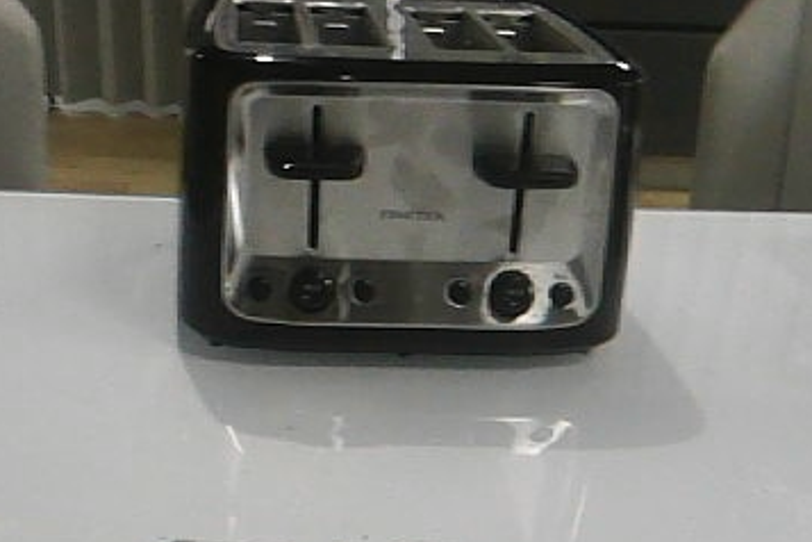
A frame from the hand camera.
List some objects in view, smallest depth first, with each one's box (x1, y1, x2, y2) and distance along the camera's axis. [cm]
- black round object: [289, 266, 334, 314]; 63.7 cm
- black round object: [487, 269, 535, 321]; 64.0 cm

